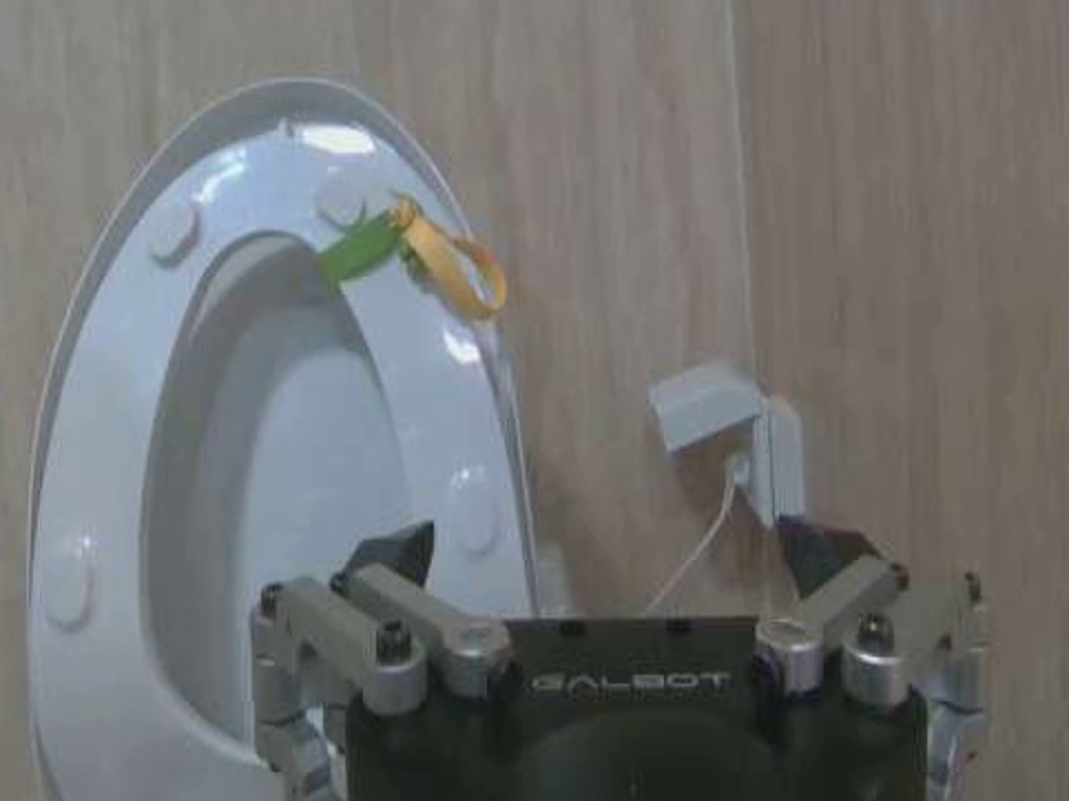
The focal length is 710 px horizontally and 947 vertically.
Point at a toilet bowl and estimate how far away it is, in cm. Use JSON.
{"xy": [248, 421], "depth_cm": 61.5}
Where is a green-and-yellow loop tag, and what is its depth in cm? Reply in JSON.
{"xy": [401, 229], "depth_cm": 53.4}
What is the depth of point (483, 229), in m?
0.885
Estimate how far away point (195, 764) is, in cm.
53.5
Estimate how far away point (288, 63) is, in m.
0.847
